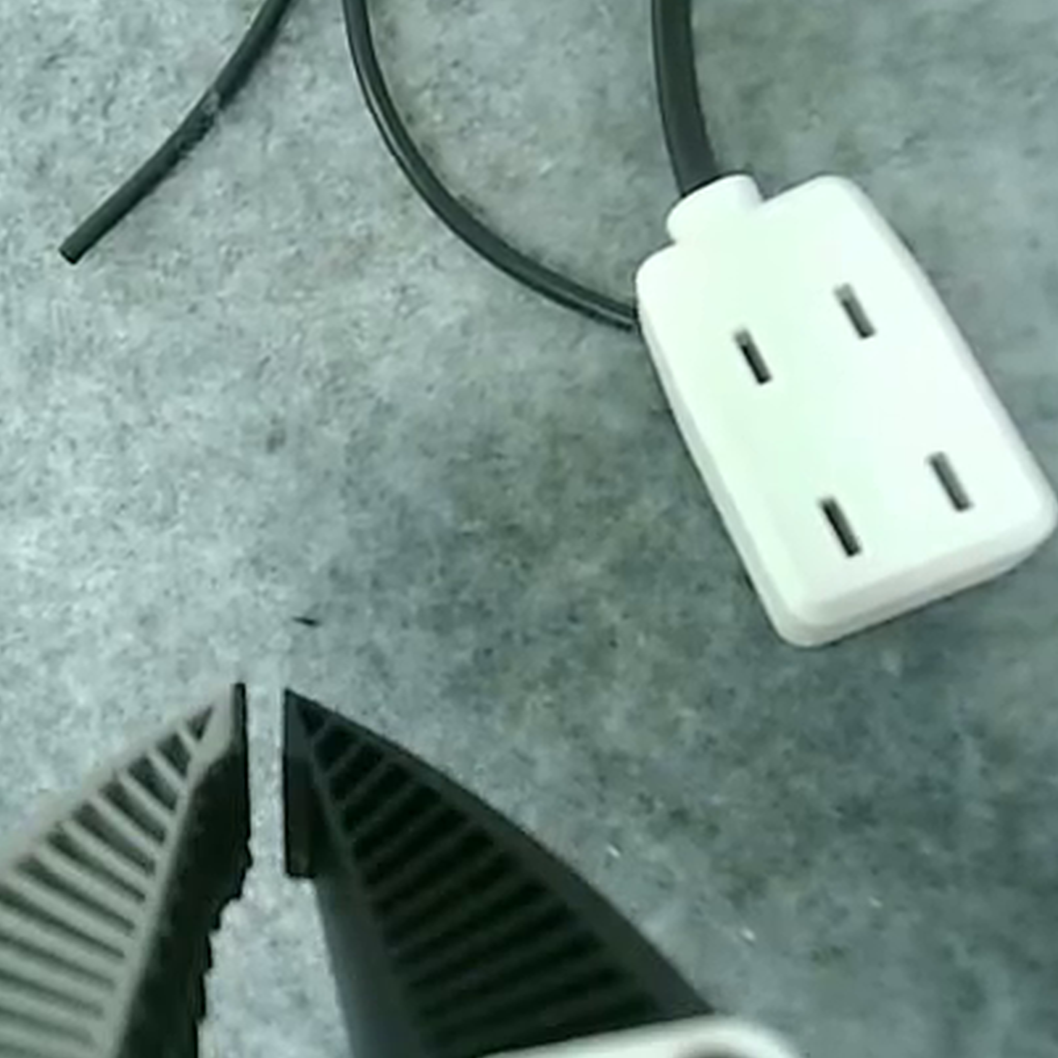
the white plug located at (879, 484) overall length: 58 millimetres
